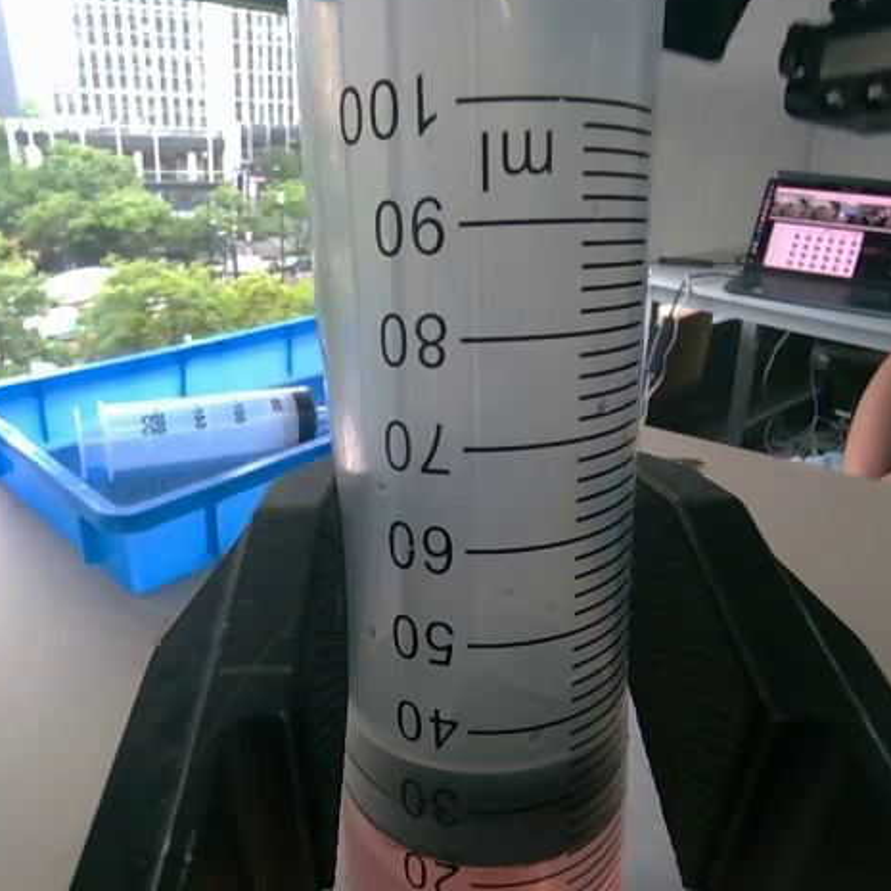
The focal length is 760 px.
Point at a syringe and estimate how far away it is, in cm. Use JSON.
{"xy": [479, 100], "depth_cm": 6.0}
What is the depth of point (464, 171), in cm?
6.1
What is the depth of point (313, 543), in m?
0.073
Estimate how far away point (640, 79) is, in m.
0.064
